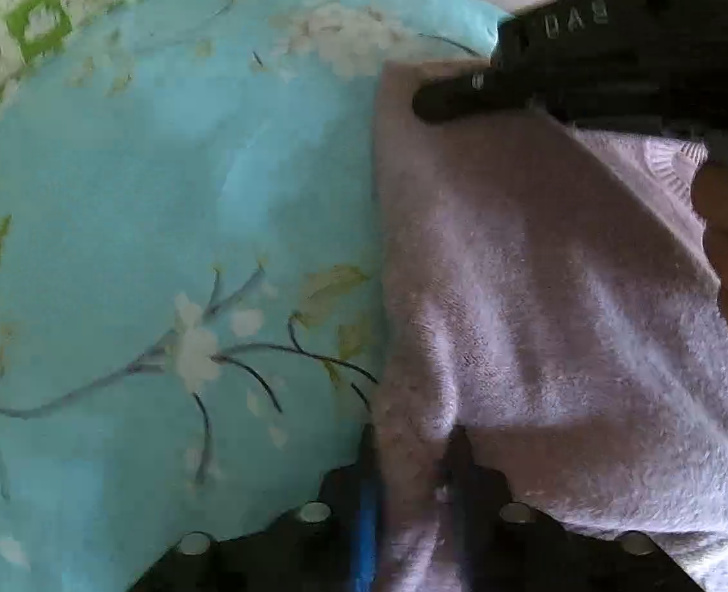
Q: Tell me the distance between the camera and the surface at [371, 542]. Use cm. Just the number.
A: 7.4
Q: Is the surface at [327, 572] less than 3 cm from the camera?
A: no
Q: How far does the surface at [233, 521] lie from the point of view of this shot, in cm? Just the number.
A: 9.2
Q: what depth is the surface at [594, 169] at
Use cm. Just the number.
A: 13.9
